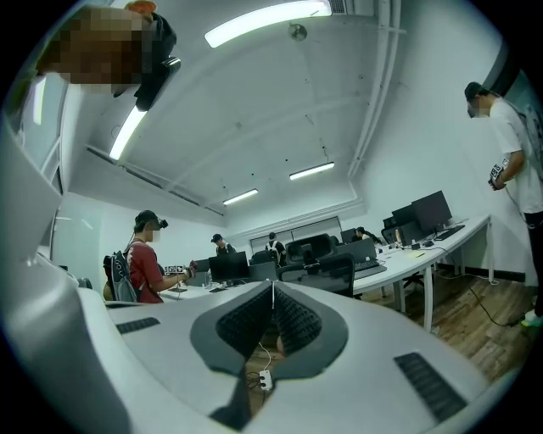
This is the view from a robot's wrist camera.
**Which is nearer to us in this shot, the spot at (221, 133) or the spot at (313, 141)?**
spot at (221, 133)

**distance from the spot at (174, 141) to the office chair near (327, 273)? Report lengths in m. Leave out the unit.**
3.48

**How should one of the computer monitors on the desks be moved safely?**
The monitor should be unplugged first and then lifted with both hands, without pressing on the screen.

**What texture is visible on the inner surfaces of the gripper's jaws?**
The inner surfaces of the jaws have a dark, ridged texture.

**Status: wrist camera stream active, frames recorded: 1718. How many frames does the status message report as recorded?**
The status message reports 1718 recorded frames.

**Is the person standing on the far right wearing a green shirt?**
No, the shirt worn by the person on the far right is white.

